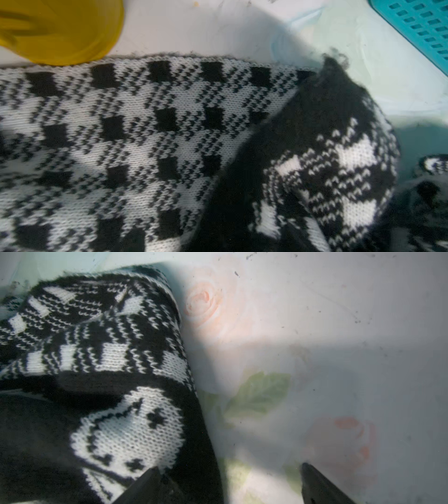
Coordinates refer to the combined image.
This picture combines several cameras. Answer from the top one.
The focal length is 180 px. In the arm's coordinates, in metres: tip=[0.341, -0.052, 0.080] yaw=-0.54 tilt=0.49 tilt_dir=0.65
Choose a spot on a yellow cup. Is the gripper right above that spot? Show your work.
Yellow cup: pixel (44, 6)
Going straight down, the gripper lands at: (198, 188)
Error right in the image ~ -0.076 m
Error up in the image ~ 0.103 m
Image right, in the arm's axes = (cos(yaw), sin(yaw)) = (cos(-0.54), sin(-0.54)) = (0.858, -0.514)
Image up, in the arm's axes = (-sin(yaw), cos(yaw)) = (0.514, 0.858)
Move = error right * image right + error up * image up = -0.076 * (0.858, -0.514) + 0.103 * (0.514, 0.858) = (-0.012, 0.127) m
New position = tip + move = (0.341, -0.052) + (-0.012, 0.127) = (0.329, 0.075) m
Distance to move = sqrt((-0.012)**2 + 0.127**2) = 0.128 m
Lined up (within 0.02 m)? 0.128 >= 0.02, so no
